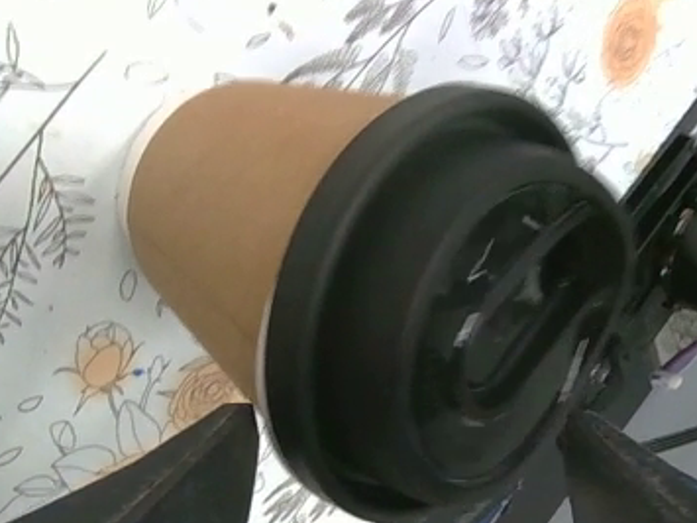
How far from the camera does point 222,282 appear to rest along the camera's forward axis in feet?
0.491

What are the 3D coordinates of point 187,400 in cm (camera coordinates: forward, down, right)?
(23.7, 4.3, -4.9)

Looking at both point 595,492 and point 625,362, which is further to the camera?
point 625,362

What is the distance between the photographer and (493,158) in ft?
0.430

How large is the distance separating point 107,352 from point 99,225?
36 mm

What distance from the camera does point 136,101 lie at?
0.653ft

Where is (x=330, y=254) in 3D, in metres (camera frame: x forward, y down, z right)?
(0.121, -0.001, -0.003)

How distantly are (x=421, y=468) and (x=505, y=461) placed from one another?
0.097 feet

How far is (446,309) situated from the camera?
0.415ft

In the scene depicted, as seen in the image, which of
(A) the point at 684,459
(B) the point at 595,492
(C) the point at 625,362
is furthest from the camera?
(A) the point at 684,459

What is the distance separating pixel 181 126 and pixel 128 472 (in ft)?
0.337

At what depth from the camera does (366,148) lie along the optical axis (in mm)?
128

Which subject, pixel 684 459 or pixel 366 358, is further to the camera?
pixel 684 459

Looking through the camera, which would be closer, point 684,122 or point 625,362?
point 684,122

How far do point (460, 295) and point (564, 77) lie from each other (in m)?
0.198

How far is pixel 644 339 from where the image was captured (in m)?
0.407

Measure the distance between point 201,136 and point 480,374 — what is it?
8.2 cm

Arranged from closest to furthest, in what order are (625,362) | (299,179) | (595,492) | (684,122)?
1. (595,492)
2. (299,179)
3. (684,122)
4. (625,362)

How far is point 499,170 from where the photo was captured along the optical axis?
0.421 feet

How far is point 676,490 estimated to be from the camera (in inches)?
3.68

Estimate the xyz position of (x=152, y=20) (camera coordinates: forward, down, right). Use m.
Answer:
(0.196, -0.058, -0.047)

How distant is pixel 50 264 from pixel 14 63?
4.8 centimetres

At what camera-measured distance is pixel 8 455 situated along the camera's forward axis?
0.207 meters
